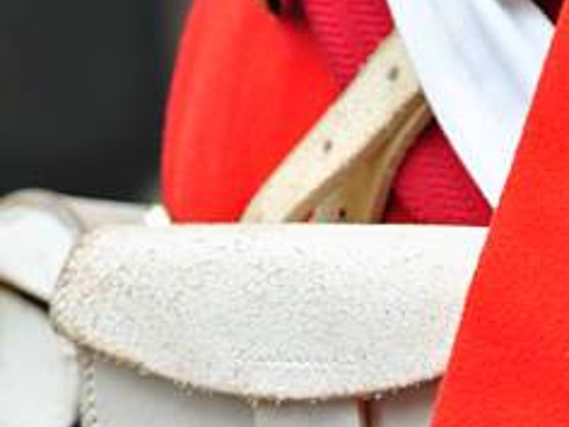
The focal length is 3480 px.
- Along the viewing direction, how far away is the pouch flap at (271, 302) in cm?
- Approximately 105.4 centimeters.
